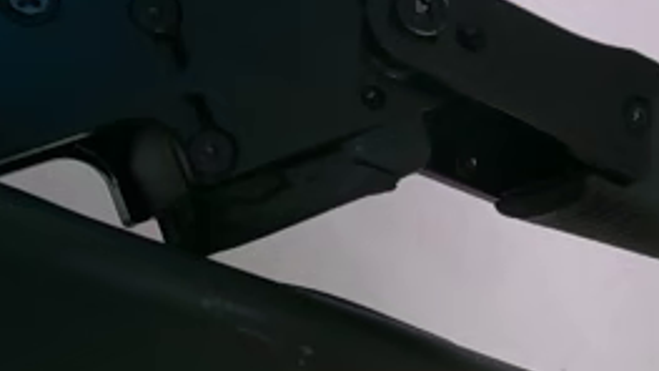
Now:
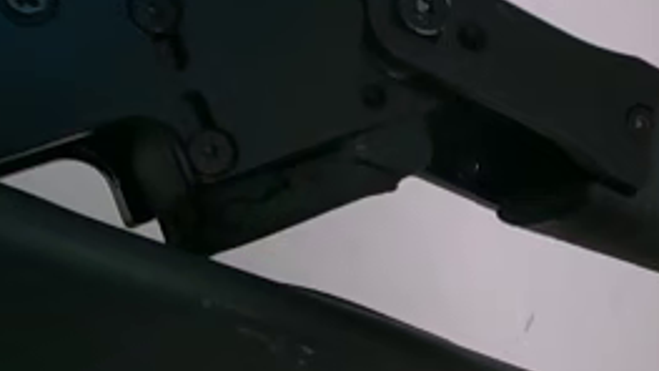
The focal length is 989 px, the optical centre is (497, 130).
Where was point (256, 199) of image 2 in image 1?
on the gripper
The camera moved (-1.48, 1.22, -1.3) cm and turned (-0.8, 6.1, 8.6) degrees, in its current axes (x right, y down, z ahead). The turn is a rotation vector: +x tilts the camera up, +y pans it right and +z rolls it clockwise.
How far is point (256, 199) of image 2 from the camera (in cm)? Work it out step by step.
In image 1: it moves with the camera, so can't triangulate
Depth by eye ≈ 8.3 cm
